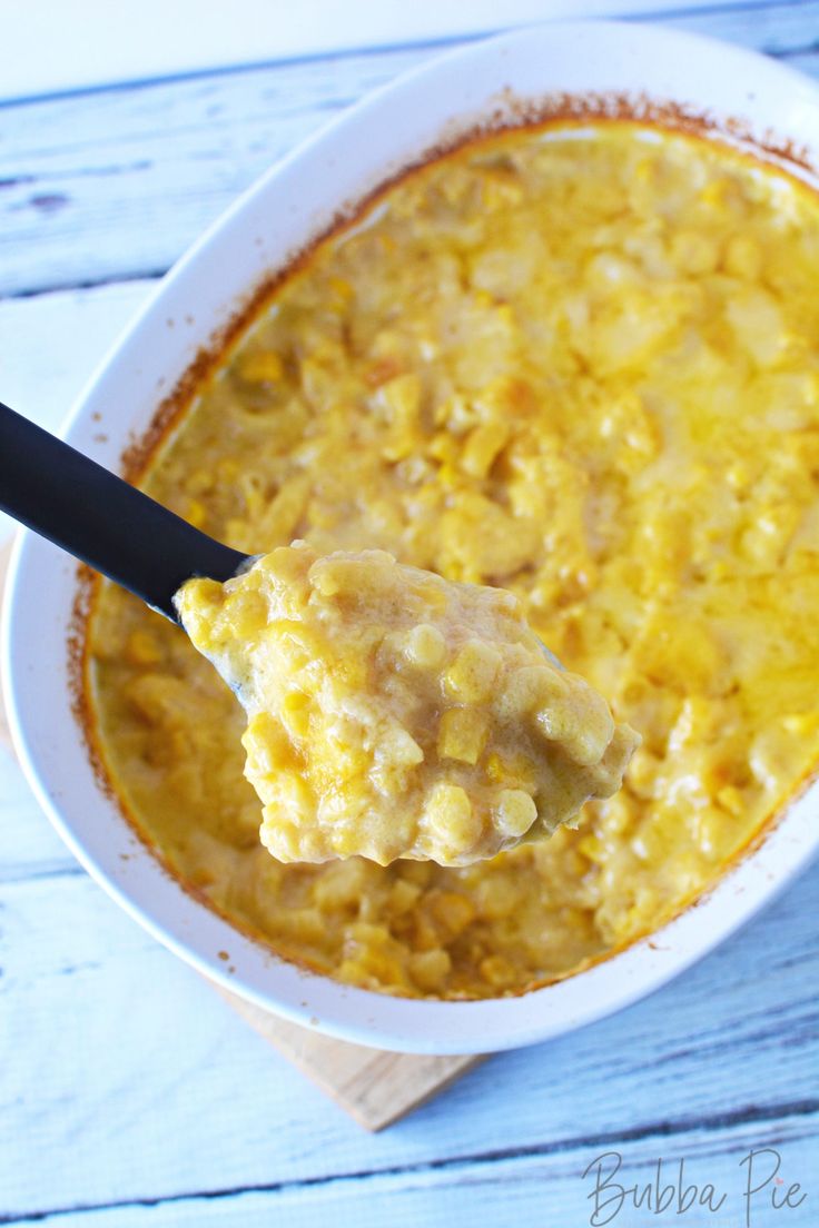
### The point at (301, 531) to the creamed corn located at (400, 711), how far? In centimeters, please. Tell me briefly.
I get 11.5 cm.

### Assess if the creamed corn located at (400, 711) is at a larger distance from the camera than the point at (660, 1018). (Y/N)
N

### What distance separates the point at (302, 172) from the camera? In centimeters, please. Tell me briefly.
47.5 cm or so.

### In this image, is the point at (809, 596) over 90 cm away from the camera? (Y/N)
N

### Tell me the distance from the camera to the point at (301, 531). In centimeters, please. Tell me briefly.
It's about 47.1 cm away.

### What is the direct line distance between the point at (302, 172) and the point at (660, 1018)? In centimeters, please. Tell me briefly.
Around 23.4 cm, point to point.

